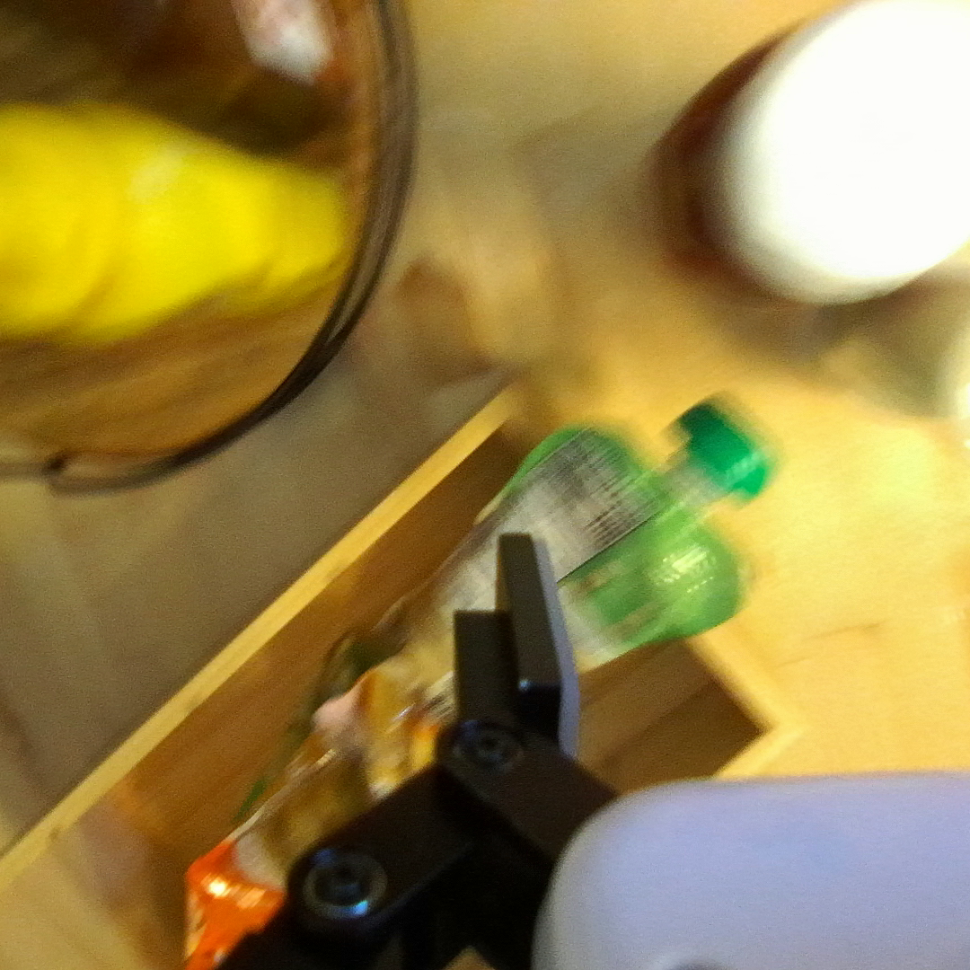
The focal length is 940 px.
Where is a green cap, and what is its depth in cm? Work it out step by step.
Position in the image: (722, 453)
Edges: (683, 414), (760, 490)
Apparent size = sqrt((760 - 683)^2 + (490 - 414)^2) = 108 px
Real size: about 3.1 cm
Depth = focal length * real size / apparent size = 940 * 3.1 / 108 = 27.0 cm
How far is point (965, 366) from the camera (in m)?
0.196
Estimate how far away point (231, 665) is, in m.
0.304
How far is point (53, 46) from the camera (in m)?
0.323
